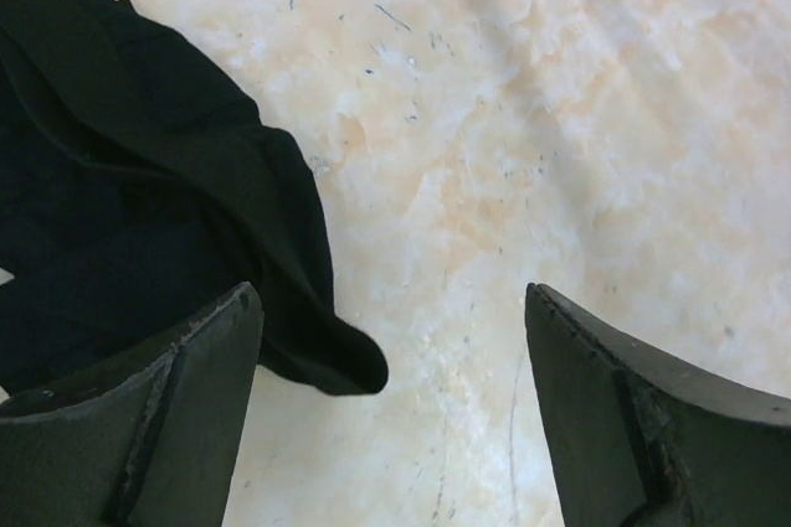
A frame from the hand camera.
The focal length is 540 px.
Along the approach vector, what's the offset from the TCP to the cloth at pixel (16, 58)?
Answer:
9.1 centimeters forward.
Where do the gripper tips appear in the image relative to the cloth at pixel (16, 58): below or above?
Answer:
The gripper tips appear below the cloth at pixel (16, 58) in the image.
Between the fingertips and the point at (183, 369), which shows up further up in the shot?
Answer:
The fingertips are further up in the shot.
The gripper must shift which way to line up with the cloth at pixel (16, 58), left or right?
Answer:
Left, that's it.
